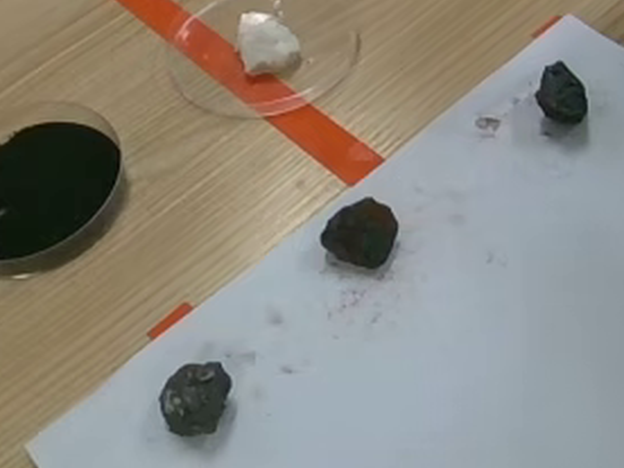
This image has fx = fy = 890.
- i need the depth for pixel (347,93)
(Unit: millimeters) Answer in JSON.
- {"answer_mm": 398}
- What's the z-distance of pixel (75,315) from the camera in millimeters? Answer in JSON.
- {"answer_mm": 346}
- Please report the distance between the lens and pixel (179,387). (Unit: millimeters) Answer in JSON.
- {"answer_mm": 305}
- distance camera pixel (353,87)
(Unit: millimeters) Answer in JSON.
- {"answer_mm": 399}
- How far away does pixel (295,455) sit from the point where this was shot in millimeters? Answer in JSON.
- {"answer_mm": 304}
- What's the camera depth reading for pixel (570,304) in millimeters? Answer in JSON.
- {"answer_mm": 325}
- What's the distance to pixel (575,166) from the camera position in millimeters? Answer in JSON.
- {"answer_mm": 359}
